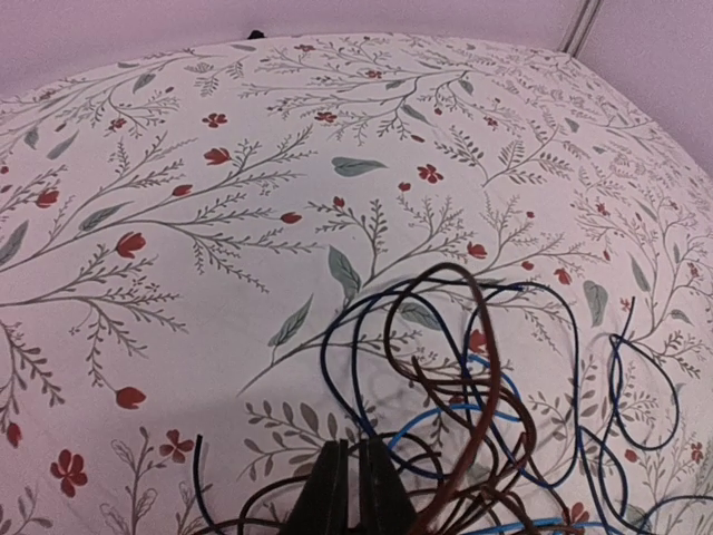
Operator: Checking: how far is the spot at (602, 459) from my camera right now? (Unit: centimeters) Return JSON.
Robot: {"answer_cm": 13.0}
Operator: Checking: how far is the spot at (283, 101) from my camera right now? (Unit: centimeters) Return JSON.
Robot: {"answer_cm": 24.8}
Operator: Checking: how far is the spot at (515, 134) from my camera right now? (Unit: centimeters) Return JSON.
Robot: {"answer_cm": 27.9}
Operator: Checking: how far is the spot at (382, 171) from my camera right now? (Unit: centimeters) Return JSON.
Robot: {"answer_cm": 21.8}
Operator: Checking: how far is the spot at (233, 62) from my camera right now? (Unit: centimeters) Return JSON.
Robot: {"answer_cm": 27.9}
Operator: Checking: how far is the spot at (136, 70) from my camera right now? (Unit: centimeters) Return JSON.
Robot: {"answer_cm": 25.8}
